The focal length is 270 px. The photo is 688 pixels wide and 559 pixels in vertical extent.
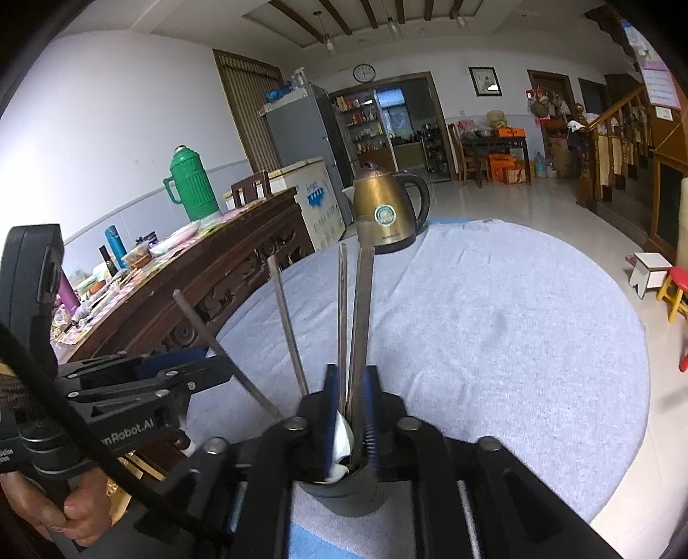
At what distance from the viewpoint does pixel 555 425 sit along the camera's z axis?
0.642 feet

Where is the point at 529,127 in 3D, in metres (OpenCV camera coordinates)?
(3.093, -2.997, 2.958)

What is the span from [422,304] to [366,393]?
0.371 metres

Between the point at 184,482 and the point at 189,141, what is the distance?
89.64 inches

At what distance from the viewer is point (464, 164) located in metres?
3.552

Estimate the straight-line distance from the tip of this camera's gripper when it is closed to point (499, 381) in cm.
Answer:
24.0

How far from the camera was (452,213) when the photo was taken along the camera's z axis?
2.581 meters

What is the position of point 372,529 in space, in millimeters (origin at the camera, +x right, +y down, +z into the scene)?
(22, 209, 176)

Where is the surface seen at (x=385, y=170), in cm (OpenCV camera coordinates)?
(9.3, -32.8, 59.3)

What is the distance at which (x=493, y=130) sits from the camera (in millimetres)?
2826

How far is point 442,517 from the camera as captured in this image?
42 mm

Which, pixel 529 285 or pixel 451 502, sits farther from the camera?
pixel 529 285

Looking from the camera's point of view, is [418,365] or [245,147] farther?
[245,147]

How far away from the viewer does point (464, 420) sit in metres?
0.250

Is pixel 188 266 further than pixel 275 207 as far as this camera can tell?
No

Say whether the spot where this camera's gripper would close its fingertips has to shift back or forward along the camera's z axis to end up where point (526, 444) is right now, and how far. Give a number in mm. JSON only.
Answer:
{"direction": "forward", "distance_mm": 68}

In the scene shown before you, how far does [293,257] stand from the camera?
0.987 m

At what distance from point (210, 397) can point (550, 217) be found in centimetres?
288.5

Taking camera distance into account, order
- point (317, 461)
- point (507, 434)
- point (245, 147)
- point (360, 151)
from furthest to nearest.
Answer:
1. point (360, 151)
2. point (245, 147)
3. point (507, 434)
4. point (317, 461)

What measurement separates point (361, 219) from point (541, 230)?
2041 mm

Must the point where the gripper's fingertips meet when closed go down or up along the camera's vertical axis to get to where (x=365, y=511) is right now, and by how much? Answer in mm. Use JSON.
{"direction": "down", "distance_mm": 150}

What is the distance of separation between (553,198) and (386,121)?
312.9cm

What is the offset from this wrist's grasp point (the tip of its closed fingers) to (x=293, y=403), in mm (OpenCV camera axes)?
(-78, 103, 214)

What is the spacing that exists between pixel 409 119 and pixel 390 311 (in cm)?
481.6

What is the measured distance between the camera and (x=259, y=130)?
2344 millimetres

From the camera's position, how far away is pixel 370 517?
0.614 ft

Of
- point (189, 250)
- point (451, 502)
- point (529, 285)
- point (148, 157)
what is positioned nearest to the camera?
point (451, 502)
